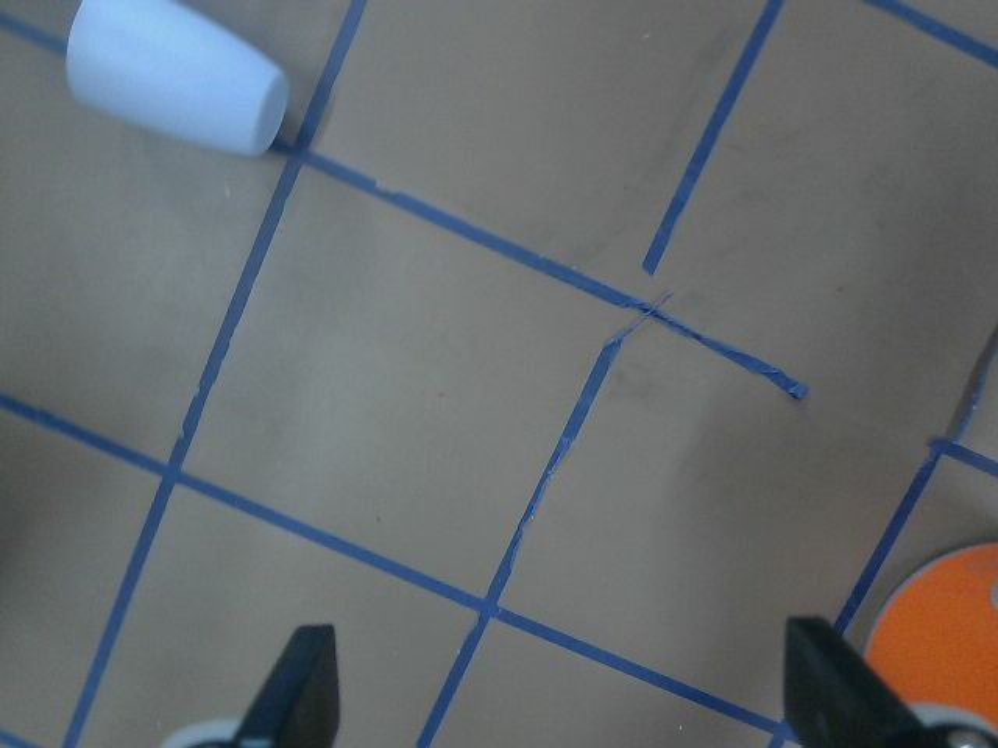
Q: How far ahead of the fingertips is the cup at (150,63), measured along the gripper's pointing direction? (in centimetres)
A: Around 26.4 cm.
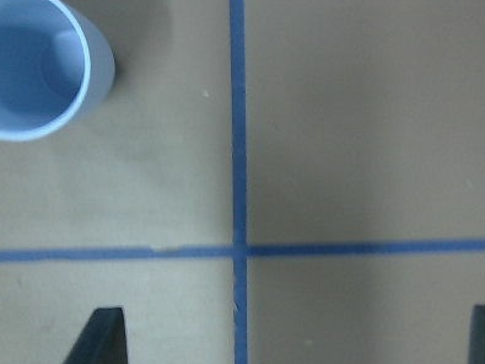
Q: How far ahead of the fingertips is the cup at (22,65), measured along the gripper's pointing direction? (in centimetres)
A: Around 22.3 cm.
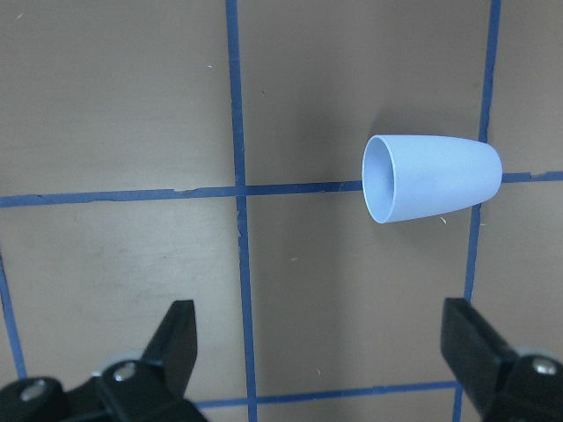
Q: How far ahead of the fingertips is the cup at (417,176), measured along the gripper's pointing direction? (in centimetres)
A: Around 18.5 cm.
